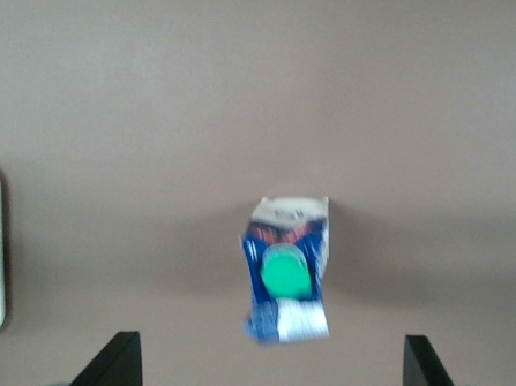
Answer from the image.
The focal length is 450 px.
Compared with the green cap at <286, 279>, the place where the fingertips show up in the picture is lower.
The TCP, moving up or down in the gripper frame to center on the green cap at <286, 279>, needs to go 2 centimetres down.
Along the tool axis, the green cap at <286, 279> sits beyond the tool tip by 14 centimetres.
